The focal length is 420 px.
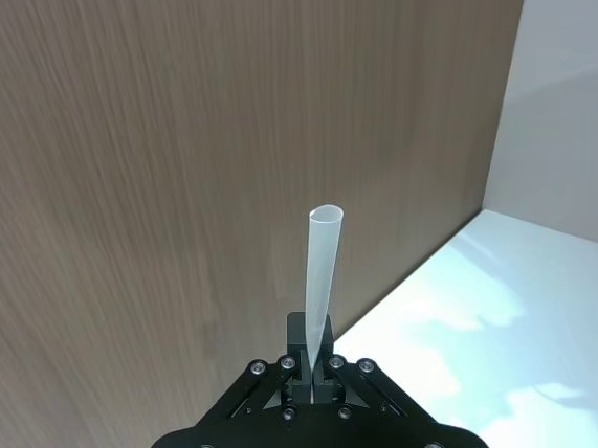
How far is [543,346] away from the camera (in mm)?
479

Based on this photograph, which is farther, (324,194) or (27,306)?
(324,194)

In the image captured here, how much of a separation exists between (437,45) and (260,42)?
0.847 ft

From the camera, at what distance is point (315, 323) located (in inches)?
5.63

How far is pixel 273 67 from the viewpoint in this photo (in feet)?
0.97

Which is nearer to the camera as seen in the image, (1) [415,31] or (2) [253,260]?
(2) [253,260]

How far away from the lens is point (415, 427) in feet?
0.33

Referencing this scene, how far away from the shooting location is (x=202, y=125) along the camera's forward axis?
0.877 feet

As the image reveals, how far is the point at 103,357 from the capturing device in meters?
0.27

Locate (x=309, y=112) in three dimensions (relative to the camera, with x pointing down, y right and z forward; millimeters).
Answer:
(-90, 8, 338)

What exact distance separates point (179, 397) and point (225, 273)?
113 millimetres

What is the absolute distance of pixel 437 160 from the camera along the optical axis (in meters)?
0.55

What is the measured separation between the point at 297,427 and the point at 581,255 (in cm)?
68.2

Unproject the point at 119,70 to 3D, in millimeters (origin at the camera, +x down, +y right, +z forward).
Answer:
(-81, -95, 218)

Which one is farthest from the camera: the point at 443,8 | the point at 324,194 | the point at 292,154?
the point at 443,8

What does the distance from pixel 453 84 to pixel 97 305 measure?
1.536 feet

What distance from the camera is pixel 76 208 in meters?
0.23

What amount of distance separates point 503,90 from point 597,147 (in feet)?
0.52

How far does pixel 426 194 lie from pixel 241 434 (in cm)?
51.0

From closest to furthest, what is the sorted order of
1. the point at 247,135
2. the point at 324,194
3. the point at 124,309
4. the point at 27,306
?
the point at 27,306 < the point at 124,309 < the point at 247,135 < the point at 324,194

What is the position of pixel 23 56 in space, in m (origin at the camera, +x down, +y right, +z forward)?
(-0.076, -0.124, 0.185)

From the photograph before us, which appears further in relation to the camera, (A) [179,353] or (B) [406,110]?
(B) [406,110]

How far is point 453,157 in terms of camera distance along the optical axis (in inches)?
23.34
